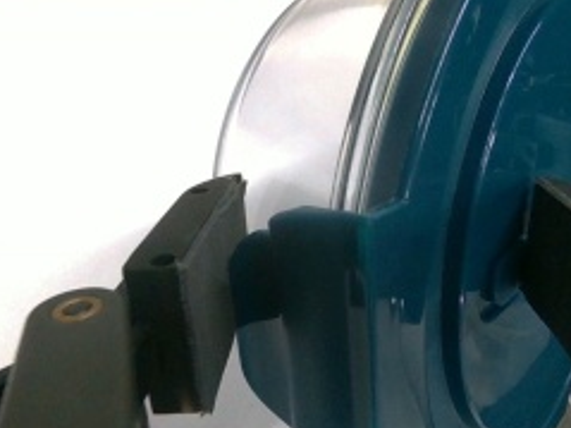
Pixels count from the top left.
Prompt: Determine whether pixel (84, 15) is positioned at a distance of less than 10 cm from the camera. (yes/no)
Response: no

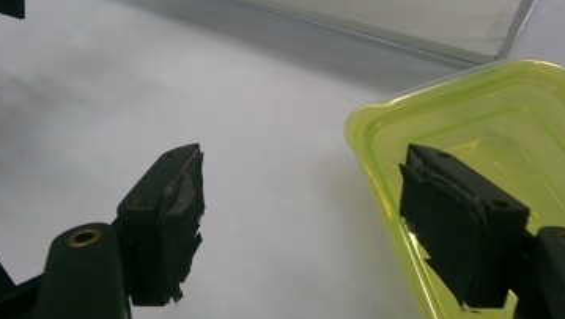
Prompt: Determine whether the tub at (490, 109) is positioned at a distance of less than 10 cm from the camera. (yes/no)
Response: no

